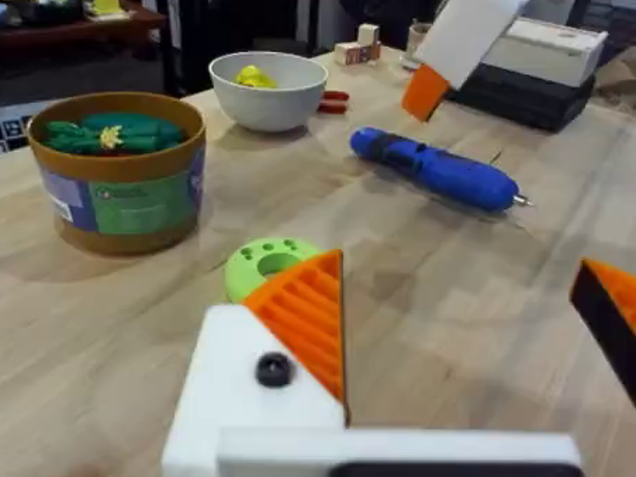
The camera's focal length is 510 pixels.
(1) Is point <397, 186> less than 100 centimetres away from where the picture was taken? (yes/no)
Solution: yes
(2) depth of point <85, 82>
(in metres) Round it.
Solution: 3.16 metres
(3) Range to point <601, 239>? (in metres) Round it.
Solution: 0.53 metres
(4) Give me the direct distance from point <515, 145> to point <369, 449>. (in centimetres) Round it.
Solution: 68 centimetres
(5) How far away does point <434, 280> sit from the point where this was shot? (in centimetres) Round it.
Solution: 45 centimetres
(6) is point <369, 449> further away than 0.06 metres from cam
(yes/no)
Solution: yes
